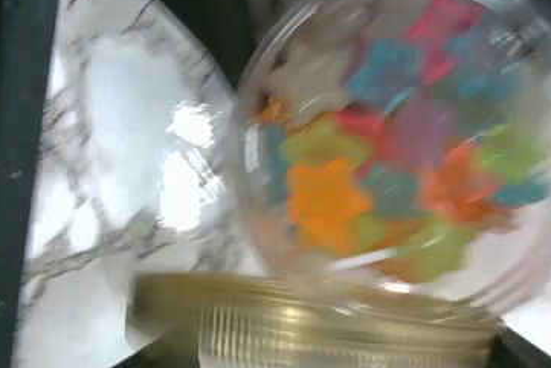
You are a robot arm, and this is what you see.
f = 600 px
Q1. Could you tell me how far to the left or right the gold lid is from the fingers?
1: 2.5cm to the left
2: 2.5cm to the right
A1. 2

